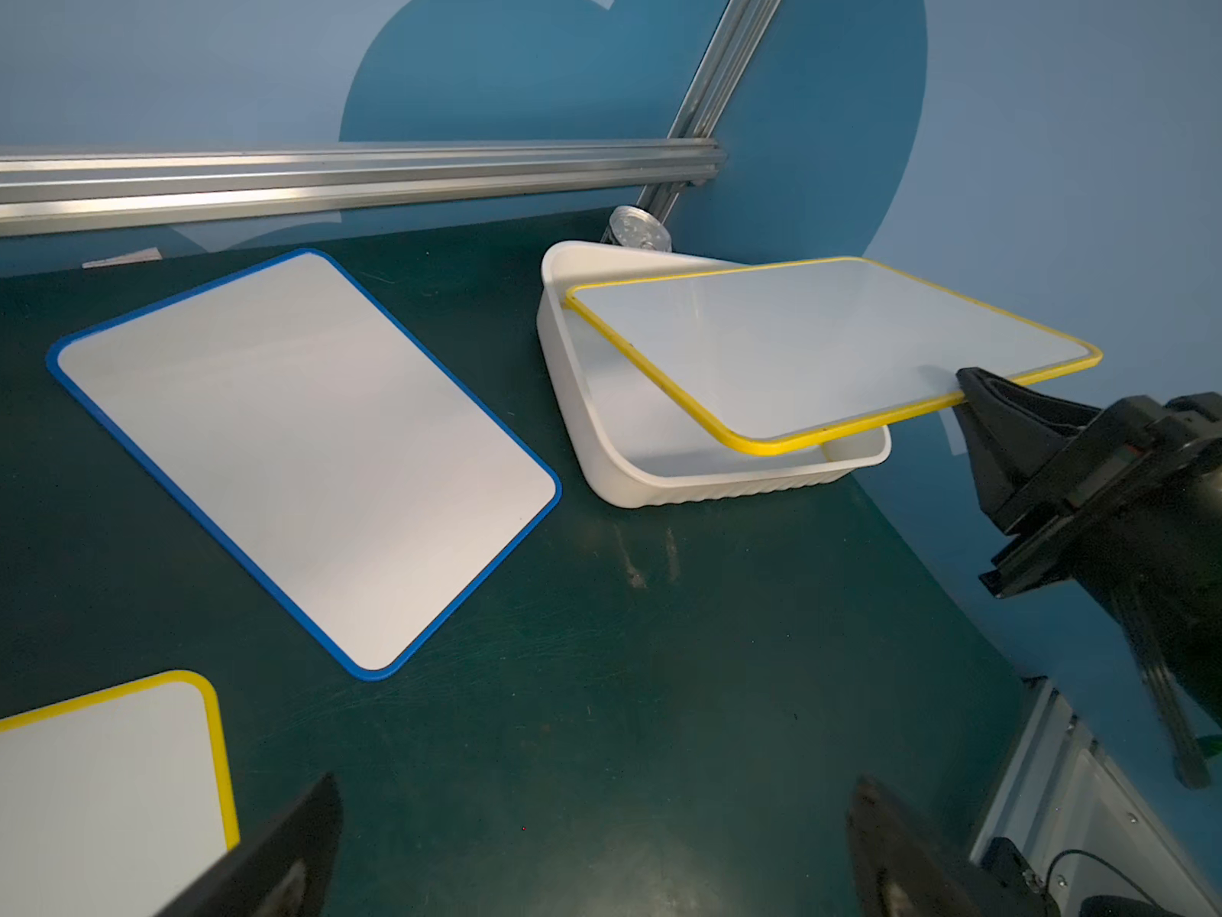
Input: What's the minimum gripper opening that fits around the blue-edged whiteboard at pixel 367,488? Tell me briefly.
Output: Close to 0.200 m.
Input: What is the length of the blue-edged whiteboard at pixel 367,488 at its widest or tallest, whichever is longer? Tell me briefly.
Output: Maybe 0.292 m.
